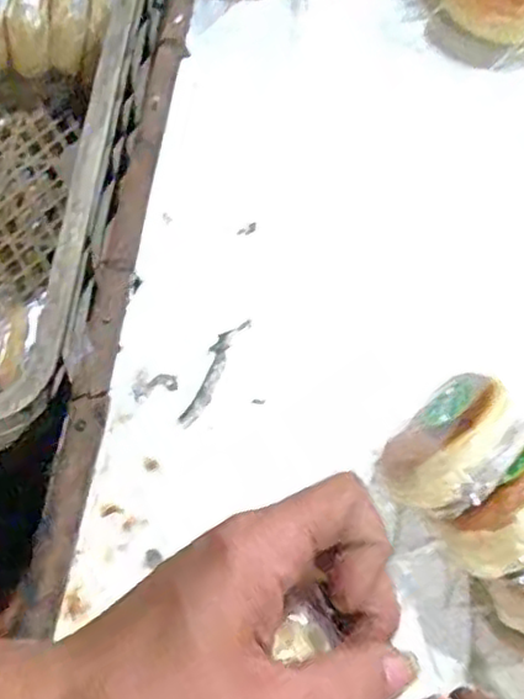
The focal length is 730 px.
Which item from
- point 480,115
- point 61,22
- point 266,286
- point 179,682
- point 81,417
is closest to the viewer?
point 179,682

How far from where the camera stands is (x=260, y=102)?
546mm

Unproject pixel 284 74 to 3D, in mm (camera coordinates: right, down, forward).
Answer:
(17, -211, 557)

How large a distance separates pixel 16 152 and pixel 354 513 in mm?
574

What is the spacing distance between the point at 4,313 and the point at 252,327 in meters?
0.184

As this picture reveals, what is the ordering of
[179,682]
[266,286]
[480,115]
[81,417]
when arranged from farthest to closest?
[480,115], [266,286], [81,417], [179,682]

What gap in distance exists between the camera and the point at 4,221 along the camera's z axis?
664mm

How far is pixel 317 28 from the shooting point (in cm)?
58.2

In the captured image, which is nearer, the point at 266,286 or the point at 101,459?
the point at 101,459

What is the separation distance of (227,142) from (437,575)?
0.323 m

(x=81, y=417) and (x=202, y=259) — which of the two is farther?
(x=202, y=259)

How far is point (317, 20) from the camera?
22.97 inches

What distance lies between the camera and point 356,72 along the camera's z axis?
22.63 inches

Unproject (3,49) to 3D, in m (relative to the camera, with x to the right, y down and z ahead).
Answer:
(-0.238, -0.276, 0.660)

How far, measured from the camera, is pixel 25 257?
25.58 inches

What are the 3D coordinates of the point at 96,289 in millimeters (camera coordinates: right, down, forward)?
(-107, -39, 471)

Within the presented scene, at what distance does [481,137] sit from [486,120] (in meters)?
0.017

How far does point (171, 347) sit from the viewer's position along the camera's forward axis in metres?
0.464

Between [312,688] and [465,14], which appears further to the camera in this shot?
[465,14]

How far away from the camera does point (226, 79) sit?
1.797 ft

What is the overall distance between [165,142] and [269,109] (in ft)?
0.277

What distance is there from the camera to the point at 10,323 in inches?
20.37

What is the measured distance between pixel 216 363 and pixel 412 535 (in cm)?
15.5
